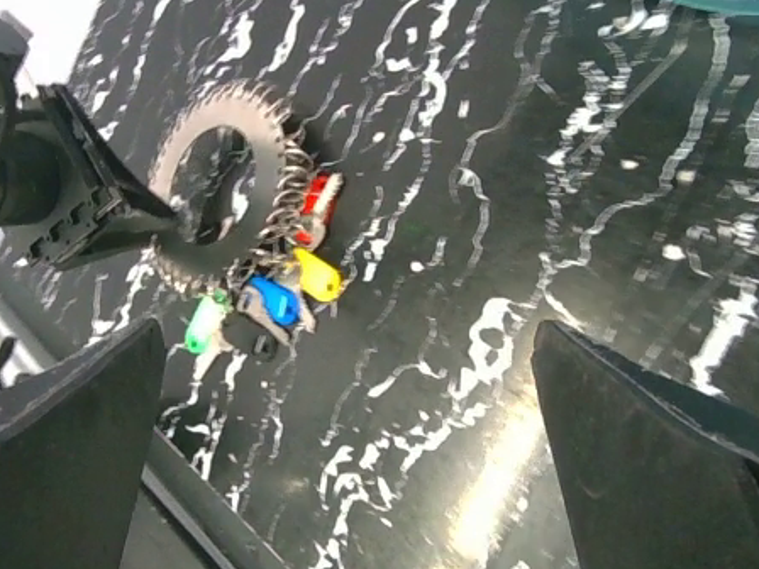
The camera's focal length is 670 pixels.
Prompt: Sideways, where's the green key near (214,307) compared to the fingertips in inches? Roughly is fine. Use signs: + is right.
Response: -4

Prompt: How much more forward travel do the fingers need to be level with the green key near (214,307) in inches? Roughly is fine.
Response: 7

